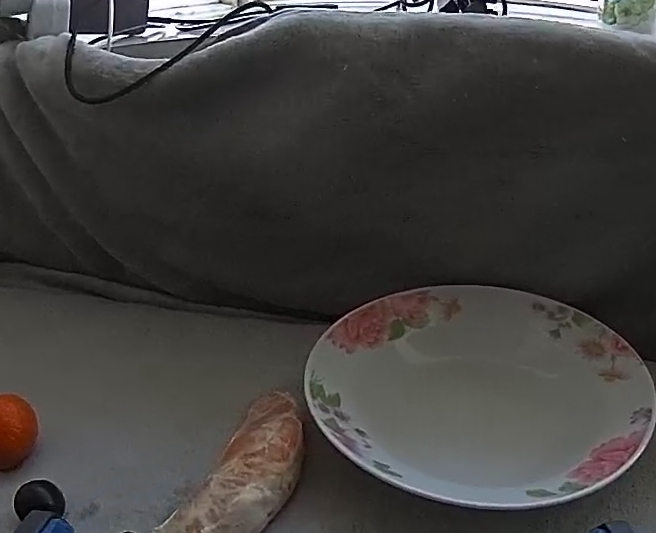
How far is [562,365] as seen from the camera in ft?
1.06

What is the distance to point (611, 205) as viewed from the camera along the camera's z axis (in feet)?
1.05

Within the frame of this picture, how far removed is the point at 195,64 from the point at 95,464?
0.23m

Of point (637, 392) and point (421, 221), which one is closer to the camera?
point (637, 392)

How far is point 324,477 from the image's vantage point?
0.28 m

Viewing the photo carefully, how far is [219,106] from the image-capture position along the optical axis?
345mm

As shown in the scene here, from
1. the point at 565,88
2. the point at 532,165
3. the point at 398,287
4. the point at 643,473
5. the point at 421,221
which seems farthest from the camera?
the point at 398,287

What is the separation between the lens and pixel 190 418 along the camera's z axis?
1.049 feet

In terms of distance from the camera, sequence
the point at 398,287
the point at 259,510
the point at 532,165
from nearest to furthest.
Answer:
the point at 259,510 < the point at 532,165 < the point at 398,287

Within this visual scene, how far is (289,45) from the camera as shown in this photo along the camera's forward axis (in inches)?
12.86

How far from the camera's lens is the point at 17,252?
1.551 feet

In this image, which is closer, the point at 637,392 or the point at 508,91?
the point at 637,392

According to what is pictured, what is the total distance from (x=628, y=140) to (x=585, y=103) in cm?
3.1

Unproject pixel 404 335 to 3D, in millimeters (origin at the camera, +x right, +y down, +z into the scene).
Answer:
(44, 39, 352)

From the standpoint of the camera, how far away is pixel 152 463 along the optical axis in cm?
28.9

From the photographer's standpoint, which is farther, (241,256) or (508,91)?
(241,256)

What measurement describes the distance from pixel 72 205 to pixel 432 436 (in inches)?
11.80

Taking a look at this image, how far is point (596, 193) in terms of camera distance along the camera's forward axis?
1.051 ft

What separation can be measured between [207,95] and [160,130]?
39 mm

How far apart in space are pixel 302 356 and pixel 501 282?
0.13m

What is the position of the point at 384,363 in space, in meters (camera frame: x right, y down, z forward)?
(0.031, 0.053, 0.336)

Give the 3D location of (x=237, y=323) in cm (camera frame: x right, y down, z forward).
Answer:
(-6.0, 3.7, 40.7)

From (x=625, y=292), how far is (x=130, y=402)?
298 millimetres
